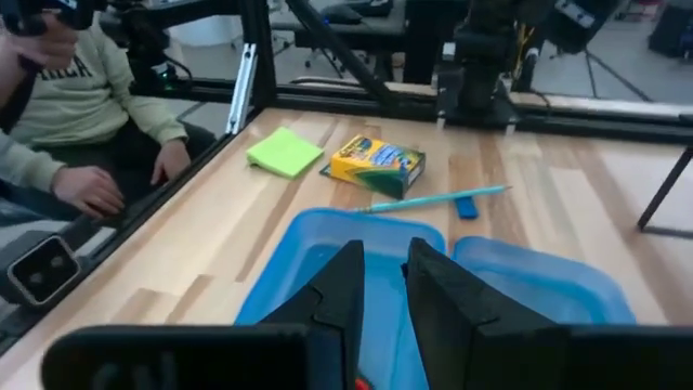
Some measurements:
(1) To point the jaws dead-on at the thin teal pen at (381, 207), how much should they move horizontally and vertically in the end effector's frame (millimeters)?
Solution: It's 24 mm right and 93 mm down in the gripper's frame.
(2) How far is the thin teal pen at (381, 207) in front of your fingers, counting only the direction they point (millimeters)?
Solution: The thin teal pen at (381, 207): 269 mm.
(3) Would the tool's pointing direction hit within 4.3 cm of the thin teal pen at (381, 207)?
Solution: no
